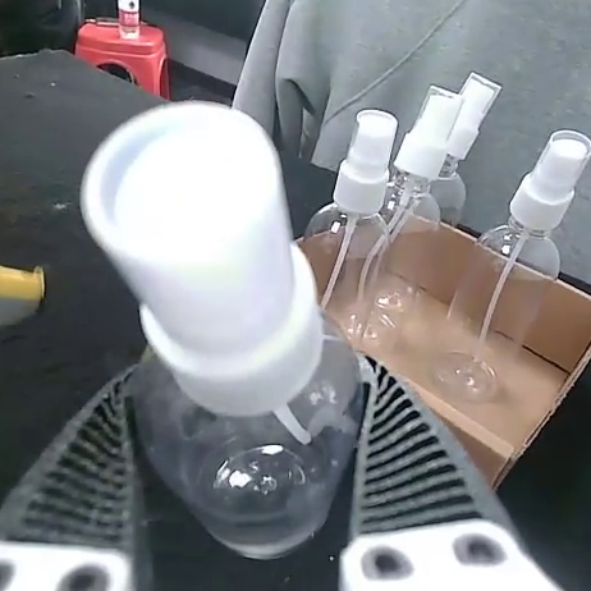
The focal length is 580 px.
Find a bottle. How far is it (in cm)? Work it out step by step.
Position in the image: (530, 264)
Opposite edges: (476, 243), (551, 280)
Size in pixels = √((551 − 476)² + (280 − 243)²) = 84 px
Actual size ≈ 4.0 cm
Depth = focal length × actual size ÷ size in pixels = 580 × 4.0 ÷ 84 = 27.6 cm
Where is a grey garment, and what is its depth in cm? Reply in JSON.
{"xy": [589, 54], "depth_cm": 55.2}
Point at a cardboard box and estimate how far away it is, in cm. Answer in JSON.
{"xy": [563, 335], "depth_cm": 32.9}
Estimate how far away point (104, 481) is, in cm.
9.6
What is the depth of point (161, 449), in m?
0.106
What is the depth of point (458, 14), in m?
0.600
